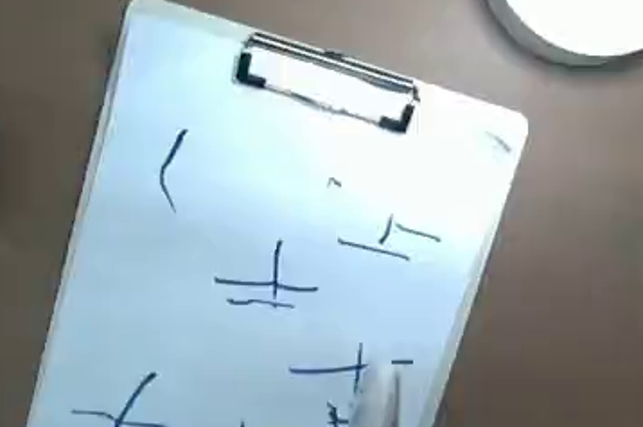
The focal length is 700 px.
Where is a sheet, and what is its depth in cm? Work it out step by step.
Location: (282, 323)
Endpoints: (64, 257), (455, 351)
Apparent span = √((455 - 64)² + (351 - 257)²) = 402 px
True span ≈ 22.3 cm
Depth = focal length · true span / apparent span = 700 · 22.3 / 402 = 38.8 cm
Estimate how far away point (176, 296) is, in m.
0.385
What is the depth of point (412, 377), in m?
0.399
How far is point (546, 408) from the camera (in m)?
0.408
